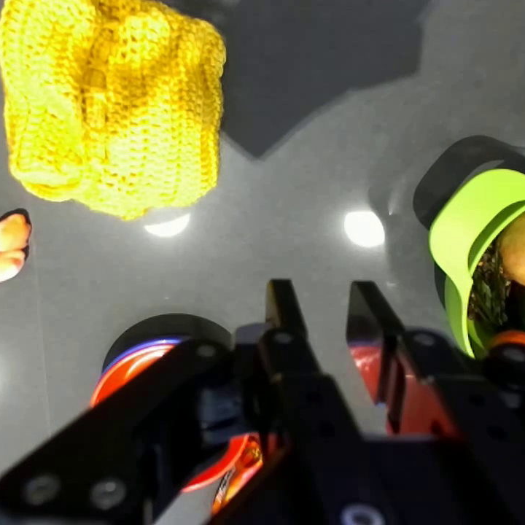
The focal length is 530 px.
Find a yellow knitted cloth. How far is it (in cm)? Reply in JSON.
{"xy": [111, 63], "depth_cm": 38.6}
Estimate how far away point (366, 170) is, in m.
0.450
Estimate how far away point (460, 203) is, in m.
0.383
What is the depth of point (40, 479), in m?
0.082
